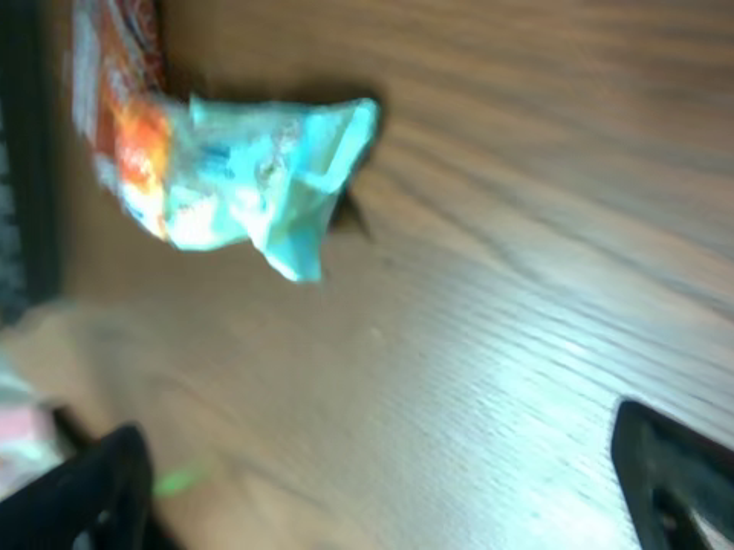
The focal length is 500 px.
[request] Pick the nearer of the point at (109, 451) and the point at (569, 430).
[reply] The point at (109, 451).
[request] Pick the nearer of the point at (526, 64) and the point at (20, 271).
[reply] The point at (526, 64).
[request] Pick the nearer of the point at (691, 359) and the point at (90, 307).
[reply] The point at (691, 359).
[request] Please estimate how far the point at (90, 307) lies from the point at (691, 359).
[reply] About 48.5 cm.
[request] Give me the range from the camera to the point at (623, 110).
[reply] About 14.6 cm.
